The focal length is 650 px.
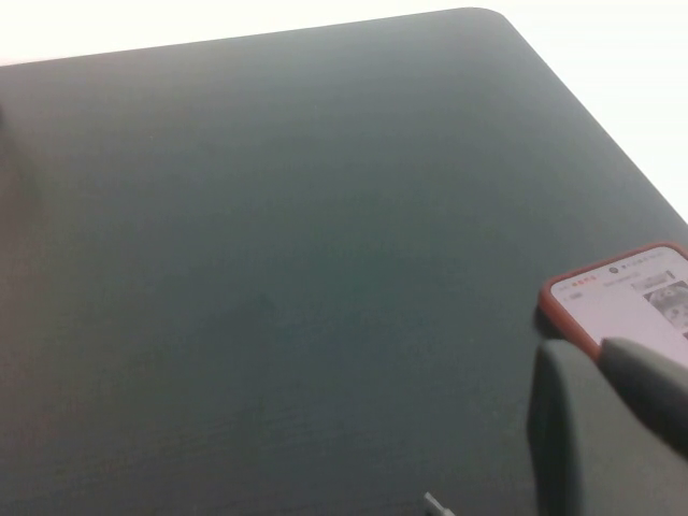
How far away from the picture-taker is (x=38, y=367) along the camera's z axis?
320 millimetres

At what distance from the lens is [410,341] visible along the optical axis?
32.5 cm

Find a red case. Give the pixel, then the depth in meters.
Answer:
(628,295), 0.339 meters

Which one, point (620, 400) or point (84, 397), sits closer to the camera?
point (620, 400)

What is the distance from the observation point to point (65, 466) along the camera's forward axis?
0.28 meters

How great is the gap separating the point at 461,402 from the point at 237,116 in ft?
0.98

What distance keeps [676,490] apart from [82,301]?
334 millimetres

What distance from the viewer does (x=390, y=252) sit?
0.38 metres

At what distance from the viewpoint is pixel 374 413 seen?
0.29m

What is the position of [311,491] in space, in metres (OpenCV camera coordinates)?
(-0.013, 0.090, 0.267)

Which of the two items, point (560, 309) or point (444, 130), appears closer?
point (560, 309)

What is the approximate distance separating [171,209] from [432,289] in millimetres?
175

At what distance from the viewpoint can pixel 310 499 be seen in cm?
26.4

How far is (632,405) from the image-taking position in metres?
0.09

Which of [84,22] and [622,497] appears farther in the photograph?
[84,22]

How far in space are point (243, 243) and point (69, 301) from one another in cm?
10.0

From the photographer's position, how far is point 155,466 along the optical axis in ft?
0.91

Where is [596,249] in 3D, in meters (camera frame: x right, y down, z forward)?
(0.144, -0.013, 0.372)
